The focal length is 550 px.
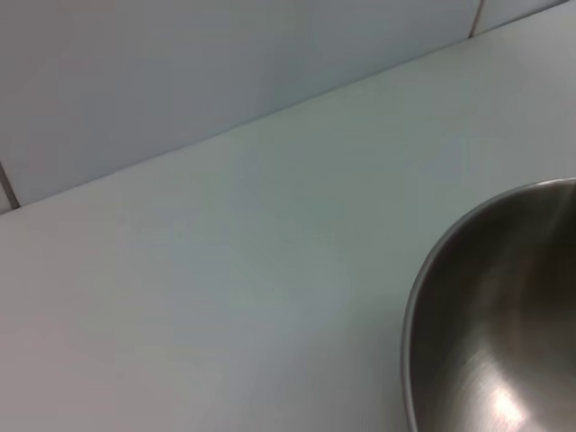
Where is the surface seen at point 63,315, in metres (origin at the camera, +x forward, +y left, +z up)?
(0.295, 0.117, -0.052)

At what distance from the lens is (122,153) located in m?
0.359

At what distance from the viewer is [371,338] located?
0.293 meters

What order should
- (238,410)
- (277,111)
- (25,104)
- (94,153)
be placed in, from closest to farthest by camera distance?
1. (238,410)
2. (25,104)
3. (94,153)
4. (277,111)

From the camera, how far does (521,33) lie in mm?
509

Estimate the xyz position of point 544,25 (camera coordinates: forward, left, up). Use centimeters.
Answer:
(52.1, -24.8, 18.2)

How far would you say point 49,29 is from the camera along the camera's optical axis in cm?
27.8

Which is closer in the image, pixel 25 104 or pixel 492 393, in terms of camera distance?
pixel 492 393

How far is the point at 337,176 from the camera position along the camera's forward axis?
14.69 inches

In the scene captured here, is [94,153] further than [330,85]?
No

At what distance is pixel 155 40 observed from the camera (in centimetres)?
31.6

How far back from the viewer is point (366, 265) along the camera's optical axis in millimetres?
324

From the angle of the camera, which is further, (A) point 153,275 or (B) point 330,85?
(B) point 330,85

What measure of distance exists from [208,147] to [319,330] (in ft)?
0.529

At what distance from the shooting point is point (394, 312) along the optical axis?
30.5 centimetres

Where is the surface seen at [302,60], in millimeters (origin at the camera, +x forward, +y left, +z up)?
(395, -15, 113)

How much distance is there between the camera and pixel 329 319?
29.9 cm

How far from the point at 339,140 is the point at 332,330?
156 millimetres

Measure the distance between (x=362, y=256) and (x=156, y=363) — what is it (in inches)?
5.22

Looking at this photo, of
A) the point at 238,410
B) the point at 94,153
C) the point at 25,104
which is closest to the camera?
the point at 238,410

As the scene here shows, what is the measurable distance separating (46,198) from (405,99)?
27.3 cm

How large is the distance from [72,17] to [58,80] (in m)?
0.036

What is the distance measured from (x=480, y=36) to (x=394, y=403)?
36.6 centimetres
